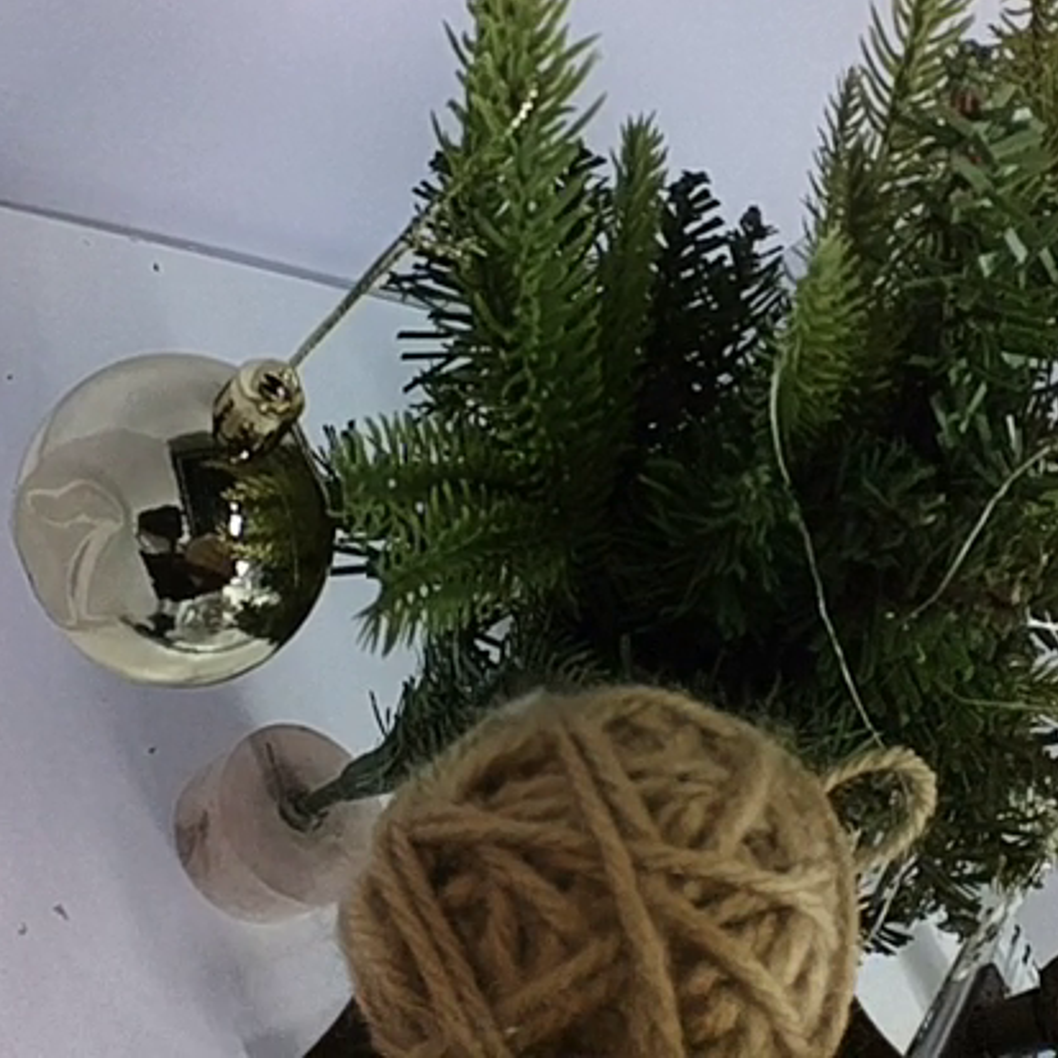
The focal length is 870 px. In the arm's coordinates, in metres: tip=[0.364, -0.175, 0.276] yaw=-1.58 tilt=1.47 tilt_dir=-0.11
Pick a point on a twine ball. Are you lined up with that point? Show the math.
Twine ball: at (608, 882)
Where the gripper would land, going straight down: (42, 1051)
Offset right in the image ≈ -0.026 m, after correcting for the viewing angle (in raw pixels, the point is right of the landing spot)
Offset up in the image ≈ -0.019 m, after correcting for the viewing angle (in raw pixels, the point is above the landing spot)
Image right, in the arm's axes = (cos(yaw), sin(yaw)) = (cos(-1.58), sin(-1.58)) = (-0.009, -1.000)
Image up, in the arm's axes = (-sin(yaw), cos(yaw)) = (1.000, -0.009)
Move = offset right × image right + offset up × image up = -0.026 × (-0.009, -1.000) + (-0.019) × (1.000, -0.009) = (-0.019, 0.026) m
New position = tip + move = (0.364, -0.175) + (-0.019, 0.026) = (0.345, -0.149) m
Length of the move = √((-0.019)² + 0.026²) = 0.032 m
Lined up (within 0.02 m)? 0.032 ≥ 0.02, so no
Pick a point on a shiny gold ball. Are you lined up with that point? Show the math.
Shiny gold ball: at (172, 513)
Where the gripper would land, going straight down: (42, 1051)
Offset right in the image ≈ -0.059 m, after correcting for the viewing angle (in raw pixels, the point is right of the landing spot)
Offset up in the image ≈ 0.044 m
Image right, in the arm's axes = (cos(yaw), sin(yaw)) = (cos(-1.58), sin(-1.58)) = (-0.009, -1.000)
Image up, in the arm's axes = (-sin(yaw), cos(yaw)) = (1.000, -0.009)
Move = offset right × image right + offset up × image up = -0.059 × (-0.009, -1.000) + 0.044 × (1.000, -0.009) = (0.045, 0.059) m
New position = tip + move = (0.364, -0.175) + (0.045, 0.059) = (0.409, -0.116) m
Length of the move = √(0.045² + 0.059²) = 0.074 m
Lined up (within 0.02 m)? 0.074 ≥ 0.02, so no
